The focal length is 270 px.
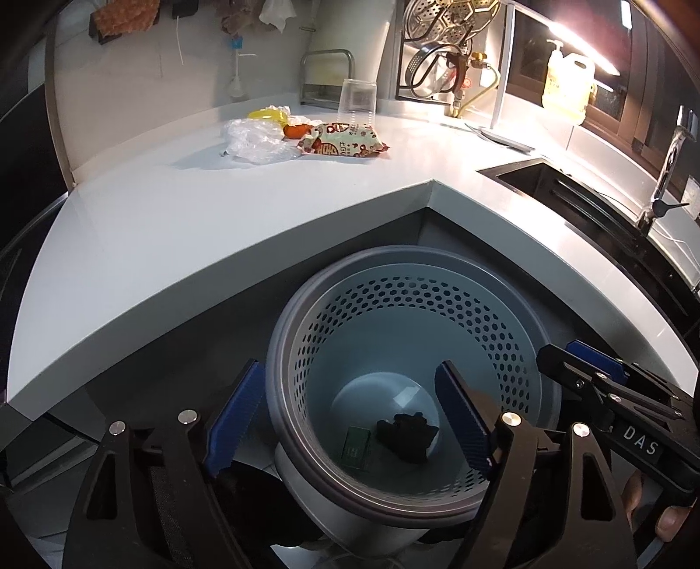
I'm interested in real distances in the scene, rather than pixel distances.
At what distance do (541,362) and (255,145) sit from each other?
1.197 feet

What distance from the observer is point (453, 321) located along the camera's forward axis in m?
0.330

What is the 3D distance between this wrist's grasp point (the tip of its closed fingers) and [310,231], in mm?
117

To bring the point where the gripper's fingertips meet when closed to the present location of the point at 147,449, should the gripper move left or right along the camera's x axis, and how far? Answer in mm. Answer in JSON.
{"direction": "left", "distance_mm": 60}

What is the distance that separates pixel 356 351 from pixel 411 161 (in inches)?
10.62

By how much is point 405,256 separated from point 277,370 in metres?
0.177

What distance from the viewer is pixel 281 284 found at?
0.773 ft

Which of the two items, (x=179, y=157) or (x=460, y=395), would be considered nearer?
(x=460, y=395)

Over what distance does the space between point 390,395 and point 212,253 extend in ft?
1.161

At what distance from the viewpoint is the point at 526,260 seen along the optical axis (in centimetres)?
22.9

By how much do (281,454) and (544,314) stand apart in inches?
16.28

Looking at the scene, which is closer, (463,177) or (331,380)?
(463,177)

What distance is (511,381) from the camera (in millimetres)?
254

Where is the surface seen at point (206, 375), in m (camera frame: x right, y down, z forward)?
(-0.139, 0.080, 0.224)

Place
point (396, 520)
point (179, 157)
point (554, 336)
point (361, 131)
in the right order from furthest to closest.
point (179, 157) > point (361, 131) > point (554, 336) > point (396, 520)

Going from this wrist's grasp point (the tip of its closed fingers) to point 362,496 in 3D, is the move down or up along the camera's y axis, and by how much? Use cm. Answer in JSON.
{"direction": "down", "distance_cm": 9.4}

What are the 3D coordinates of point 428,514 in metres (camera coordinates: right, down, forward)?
(0.051, 0.145, 0.126)

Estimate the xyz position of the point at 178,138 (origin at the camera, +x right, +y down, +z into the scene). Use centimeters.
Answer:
(-37.8, -33.8, 43.0)

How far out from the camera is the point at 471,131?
0.537 metres

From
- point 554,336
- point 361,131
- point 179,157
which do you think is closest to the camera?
point 554,336

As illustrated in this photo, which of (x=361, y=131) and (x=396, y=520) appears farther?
(x=361, y=131)

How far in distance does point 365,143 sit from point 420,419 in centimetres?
41.4

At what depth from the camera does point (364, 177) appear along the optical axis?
0.855 ft

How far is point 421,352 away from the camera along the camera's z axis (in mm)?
389

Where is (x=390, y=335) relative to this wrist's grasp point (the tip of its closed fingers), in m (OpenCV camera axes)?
(0.058, 0.025, 0.243)

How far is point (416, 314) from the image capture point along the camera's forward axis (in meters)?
0.348

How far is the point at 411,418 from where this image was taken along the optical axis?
0.394m
